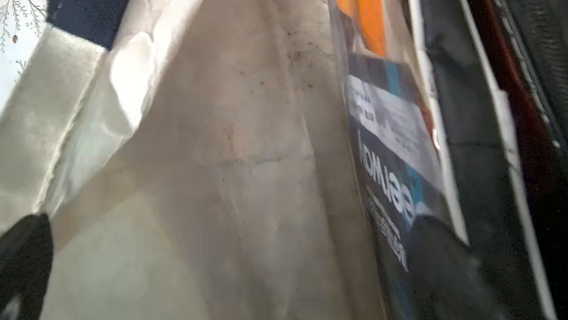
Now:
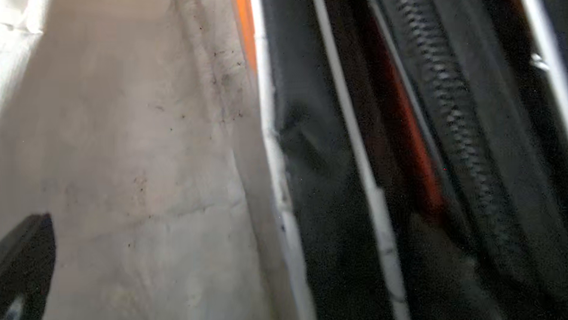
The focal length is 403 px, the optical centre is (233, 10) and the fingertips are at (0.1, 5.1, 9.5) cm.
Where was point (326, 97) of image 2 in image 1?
[460, 26]
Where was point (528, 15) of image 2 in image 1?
out of view
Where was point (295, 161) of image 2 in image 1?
[439, 67]
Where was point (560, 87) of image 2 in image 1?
out of view
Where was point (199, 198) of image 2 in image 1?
[277, 149]
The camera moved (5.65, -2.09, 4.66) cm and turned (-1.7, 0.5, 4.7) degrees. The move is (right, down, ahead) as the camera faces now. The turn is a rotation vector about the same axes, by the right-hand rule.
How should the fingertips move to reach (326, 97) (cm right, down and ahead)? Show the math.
Same point in image 1: (460, 26)
Lens distortion: small
With the camera's turn undone = (460, 26) rotated by (1.7, -0.5, -4.7) degrees = (455, -4)
Shift in x = 455 - 326 = 129 px
Pixels from centre = 455 - 233 = 222 px
Depth = (focal length · move right - pixels from centre · move ahead) / shift = (403 · 5.65 - 222 · 4.66) / 129 = (2276.95 - 1034.52) / 129 = 1242.43 / 129 = 9.6 cm
Right of the camera ≈ 2.2 cm
Down from the camera ≈ 1.9 cm
From the fingertips = (right, down, depth) - fingertips = (2.2, 1.9, 9.6) - (0.1, 5.1, 9.5) = (2.1, -3.2, 0.1) cm
Would the fingertips close on that exact spot? no
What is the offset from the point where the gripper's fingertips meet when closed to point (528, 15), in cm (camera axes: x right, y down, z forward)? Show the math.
Same point in image 1: out of view, so can't triangulate
Depth ≈ 8.5 cm
Right of the camera = (x - centre x) · depth / focal length = (528 - 233) · 8.5 / 403 = 6.2 cm
Down from the camera = (y - centre y) · depth / focal length = (15 - 10) · 8.5 / 403 = 0.1 cm
From the fingertips = (right, down, depth) - fingertips = (6.2, 0.1, 8.5) - (0.1, 5.1, 9.5) = (6.1, -5.0, -1.0) cm
Would the fingertips close on that exact spot? no
